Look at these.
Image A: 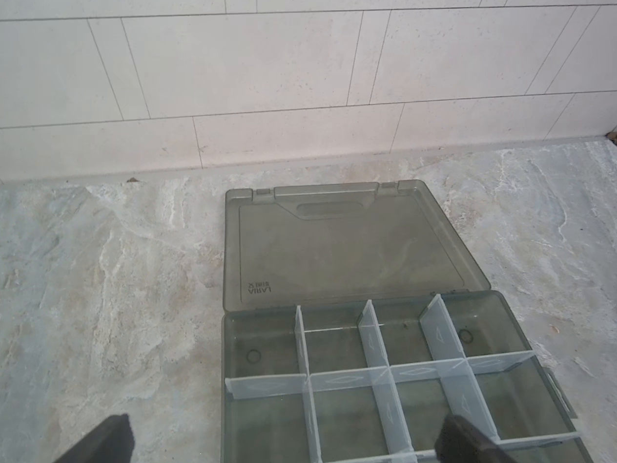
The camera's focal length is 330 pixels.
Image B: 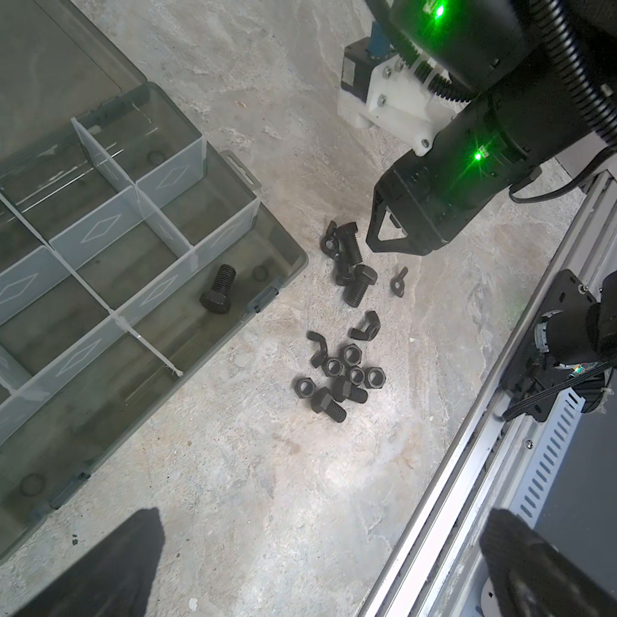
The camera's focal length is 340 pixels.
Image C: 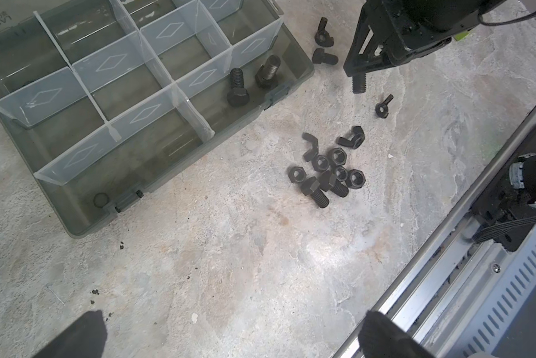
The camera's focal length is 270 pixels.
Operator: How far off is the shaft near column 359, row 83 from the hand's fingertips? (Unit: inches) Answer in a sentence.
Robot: I'd put it at 12.4 inches.
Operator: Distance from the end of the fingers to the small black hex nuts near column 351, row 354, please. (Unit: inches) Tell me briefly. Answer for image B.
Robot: Looks like 10.4 inches.
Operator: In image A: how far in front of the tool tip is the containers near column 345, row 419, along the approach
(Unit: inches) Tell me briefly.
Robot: 5.8 inches forward.
